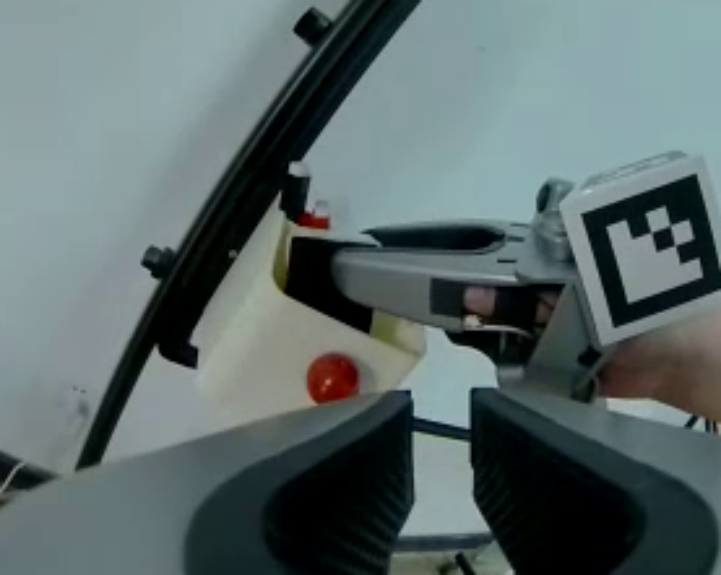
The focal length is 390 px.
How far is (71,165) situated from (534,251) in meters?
0.30

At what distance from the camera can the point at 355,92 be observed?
0.26m

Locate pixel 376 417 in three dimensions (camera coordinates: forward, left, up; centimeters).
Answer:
(10.1, -0.3, -3.3)

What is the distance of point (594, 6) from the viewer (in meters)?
0.26

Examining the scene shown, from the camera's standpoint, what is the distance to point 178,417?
34.7cm

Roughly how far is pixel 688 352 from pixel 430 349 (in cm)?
25.1

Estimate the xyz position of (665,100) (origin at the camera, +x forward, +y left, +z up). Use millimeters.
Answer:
(333, -349, 207)

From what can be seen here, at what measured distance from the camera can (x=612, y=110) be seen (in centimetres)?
32.1

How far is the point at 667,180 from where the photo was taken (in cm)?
11.5

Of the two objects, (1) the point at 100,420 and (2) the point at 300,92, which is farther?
(1) the point at 100,420

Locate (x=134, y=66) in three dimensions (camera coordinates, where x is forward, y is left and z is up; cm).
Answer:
(22.1, 15.5, 13.6)

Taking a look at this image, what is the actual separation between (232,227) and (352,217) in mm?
89

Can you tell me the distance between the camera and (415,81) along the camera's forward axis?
0.26m

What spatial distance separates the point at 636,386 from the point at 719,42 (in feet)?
1.66

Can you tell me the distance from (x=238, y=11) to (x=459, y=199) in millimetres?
223

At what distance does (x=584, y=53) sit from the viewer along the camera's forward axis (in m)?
0.28

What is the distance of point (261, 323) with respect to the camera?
0.691ft

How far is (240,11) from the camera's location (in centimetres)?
21.8

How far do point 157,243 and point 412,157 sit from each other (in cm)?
20.1

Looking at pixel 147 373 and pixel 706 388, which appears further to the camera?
pixel 147 373

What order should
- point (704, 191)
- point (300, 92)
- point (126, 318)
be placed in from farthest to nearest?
point (126, 318)
point (300, 92)
point (704, 191)

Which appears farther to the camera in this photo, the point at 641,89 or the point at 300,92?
the point at 641,89

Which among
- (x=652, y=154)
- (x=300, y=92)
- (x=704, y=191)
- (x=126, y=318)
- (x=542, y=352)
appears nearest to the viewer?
(x=704, y=191)
